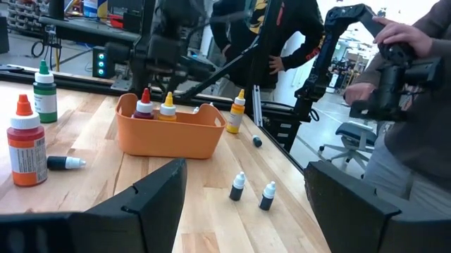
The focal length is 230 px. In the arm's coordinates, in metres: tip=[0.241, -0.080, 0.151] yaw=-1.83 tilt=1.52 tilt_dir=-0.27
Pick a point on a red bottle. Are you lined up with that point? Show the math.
Red bottle: pixel (144, 105)
Where the gripper would land, going straight down: below the picture
Gap right in the picture ≈ -0.148 m
Gap up in the picture ≈ 0.318 m
Picture right, in the arm's axes = (cos(yaw), sin(yaw)) = (cos(-1.83), sin(-1.83)) = (-0.256, -0.967)
Picture up, in the arm's axes = (-sin(yaw), cos(yaw)) = (0.967, -0.256)
Move = gap right * picture right + gap up * picture up = -0.148 * (-0.256, -0.967) + 0.318 * (0.967, -0.256) = (0.345, 0.062) m
Target = tip + move = (0.241, -0.080) + (0.345, 0.062) = (0.586, -0.018) m
Distance to move = sqrt(0.345^2 + 0.062^2) = 0.351 m
Lined up (within 0.02 m)? 0.351 >= 0.02, so no
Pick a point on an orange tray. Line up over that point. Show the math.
Orange tray: pixel (185, 138)
Where the gripper would land, going straight down: below the picture
Gap right in the picture ≈ -0.060 m
Gap up in the picture ≈ 0.299 m
Picture right, in the arm's axes = (cos(yaw), sin(yaw)) = (cos(-1.83), sin(-1.83)) = (-0.256, -0.967)
Picture up, in the arm's axes = (-sin(yaw), cos(yaw)) = (0.967, -0.256)
Move = gap right * picture right + gap up * picture up = -0.060 * (-0.256, -0.967) + 0.299 * (0.967, -0.256) = (0.304, -0.019) m
Target = tip + move = (0.241, -0.080) + (0.304, -0.019) = (0.545, -0.099) m
Distance to move = sqrt(0.304^2 + (-0.019)^2) = 0.305 m
Lined up before moving (within 0.02 m)? 0.305 >= 0.02, so no
